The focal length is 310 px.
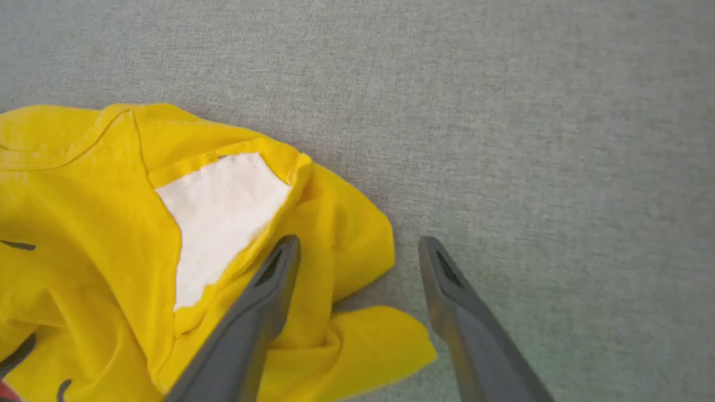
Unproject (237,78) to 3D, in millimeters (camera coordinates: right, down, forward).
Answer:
(-63, -65, 172)

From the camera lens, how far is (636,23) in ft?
0.39

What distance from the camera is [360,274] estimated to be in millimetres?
116

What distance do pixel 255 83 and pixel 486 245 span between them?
0.14 m

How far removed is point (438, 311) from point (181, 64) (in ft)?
0.66

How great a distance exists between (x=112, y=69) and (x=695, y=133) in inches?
11.96

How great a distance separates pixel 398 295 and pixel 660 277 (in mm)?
85

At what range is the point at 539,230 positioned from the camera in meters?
0.11

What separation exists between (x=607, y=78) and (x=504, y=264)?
79mm

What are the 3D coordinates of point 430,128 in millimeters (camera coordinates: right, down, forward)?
(30, -30, 131)

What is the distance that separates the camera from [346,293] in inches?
4.69

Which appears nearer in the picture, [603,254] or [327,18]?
[603,254]

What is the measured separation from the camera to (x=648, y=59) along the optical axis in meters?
0.11

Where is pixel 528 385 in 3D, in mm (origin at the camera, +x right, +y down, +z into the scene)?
(33, 36, 56)

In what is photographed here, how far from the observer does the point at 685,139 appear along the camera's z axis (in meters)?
0.10

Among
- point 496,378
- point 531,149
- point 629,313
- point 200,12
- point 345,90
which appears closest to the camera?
point 496,378

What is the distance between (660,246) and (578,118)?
5.2cm

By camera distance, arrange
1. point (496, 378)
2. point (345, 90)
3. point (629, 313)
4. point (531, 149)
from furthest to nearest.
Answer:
point (345, 90)
point (531, 149)
point (629, 313)
point (496, 378)

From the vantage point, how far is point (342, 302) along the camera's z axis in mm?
123

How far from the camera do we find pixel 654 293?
0.303 ft

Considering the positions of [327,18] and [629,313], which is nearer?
[629,313]

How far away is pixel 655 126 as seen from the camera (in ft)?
0.35

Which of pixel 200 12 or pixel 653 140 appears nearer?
pixel 653 140
